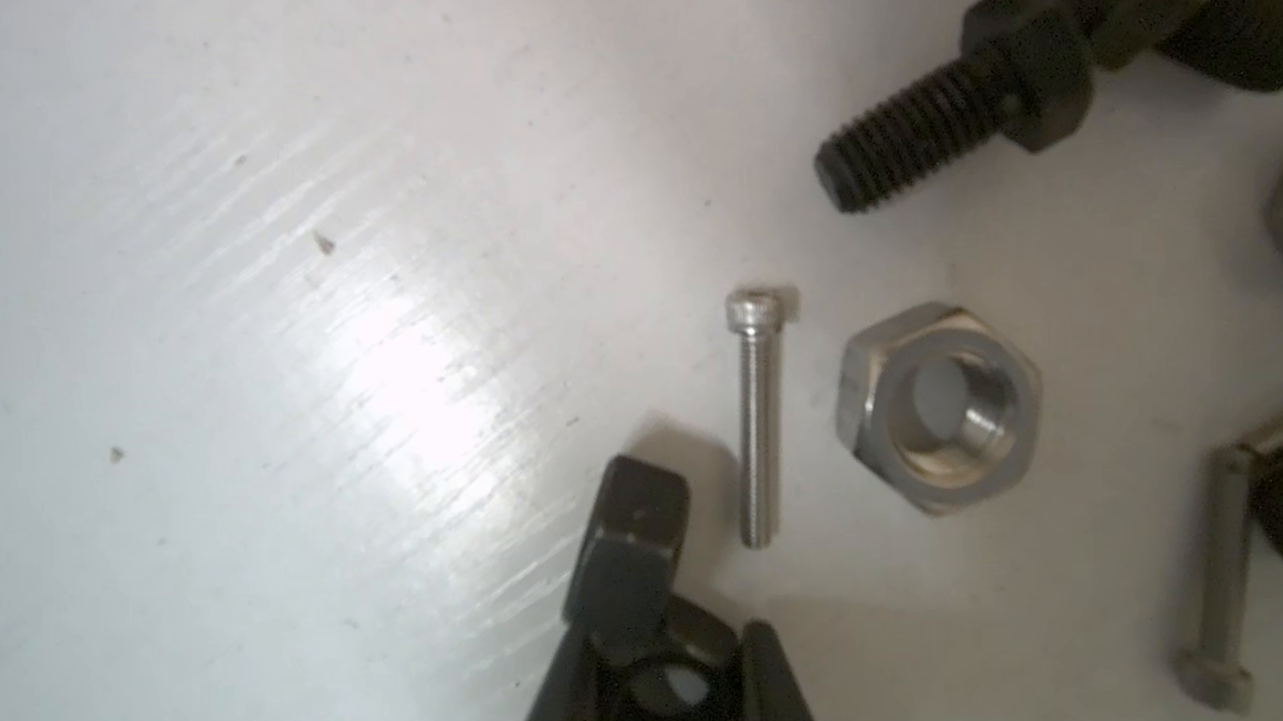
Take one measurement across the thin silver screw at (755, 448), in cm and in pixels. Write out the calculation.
Physical size ~ 3.5 cm
Endpoints: (755, 290), (755, 548)
Size in pixels = 548 - 290 = 258 px
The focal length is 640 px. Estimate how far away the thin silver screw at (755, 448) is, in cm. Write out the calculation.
Depth = focal length * physical size / size in pixels = 640 * 3.5 / 258 = 8.7 cm
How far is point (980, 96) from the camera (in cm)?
8.0
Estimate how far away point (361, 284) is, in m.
0.093
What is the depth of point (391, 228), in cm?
9.3
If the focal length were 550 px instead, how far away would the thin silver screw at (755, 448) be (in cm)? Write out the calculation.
Depth = focal length * physical size / size in pixels = 550 * 3.5 / 258 = 7.5 cm
